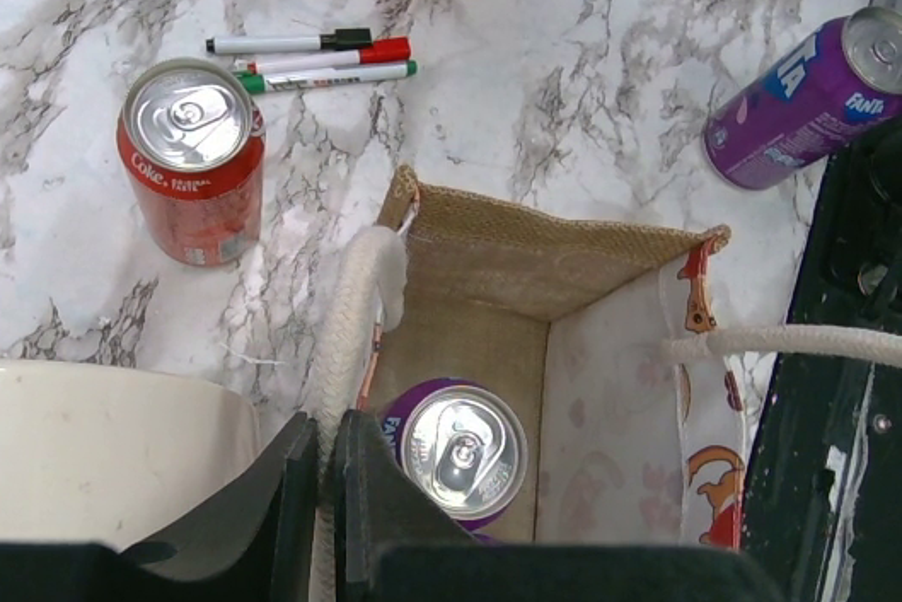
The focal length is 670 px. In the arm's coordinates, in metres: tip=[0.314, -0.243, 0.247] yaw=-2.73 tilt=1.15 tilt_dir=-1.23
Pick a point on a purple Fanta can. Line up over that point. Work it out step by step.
Purple Fanta can: at (836, 87)
Going straight down, the gripper lands at: (288, 490)
Error right in the picture ≈ 0.288 m
Error up in the picture ≈ 0.206 m
Picture right, in the arm's axes = (cos(yaw), sin(yaw)) = (cos(-2.73), sin(-2.73)) = (-0.916, -0.400)
Picture up, in the arm's axes = (-sin(yaw), cos(yaw)) = (0.400, -0.916)
Move = error right * picture right + error up * picture up = 0.288 * (-0.916, -0.400) + 0.206 * (0.400, -0.916) = (-0.181, -0.304) m
New position = tip + move = (0.314, -0.243) + (-0.181, -0.304) = (0.133, -0.547) m
Distance to move = sqrt((-0.181)^2 + (-0.304)^2) = 0.354 m
Already lined up (within 0.02 m)? 0.354 >= 0.02, so no
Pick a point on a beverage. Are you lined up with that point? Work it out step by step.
Beverage: at (191, 132)
Going straight down, the gripper lands at: (288, 490)
Error right in the picture ≈ -0.049 m
Error up in the picture ≈ 0.141 m
Picture right, in the arm's axes = (cos(yaw), sin(yaw)) = (cos(-2.73), sin(-2.73)) = (-0.916, -0.400)
Picture up, in the arm's axes = (-sin(yaw), cos(yaw)) = (0.400, -0.916)
Move = error right * picture right + error up * picture up = -0.049 * (-0.916, -0.400) + 0.141 * (0.400, -0.916) = (0.101, -0.110) m
New position = tip + move = (0.314, -0.243) + (0.101, -0.110) = (0.415, -0.353) m
Distance to move = sqrt(0.101^2 + (-0.110)^2) = 0.149 m
Lined up (within 0.02 m)? 0.149 >= 0.02, so no
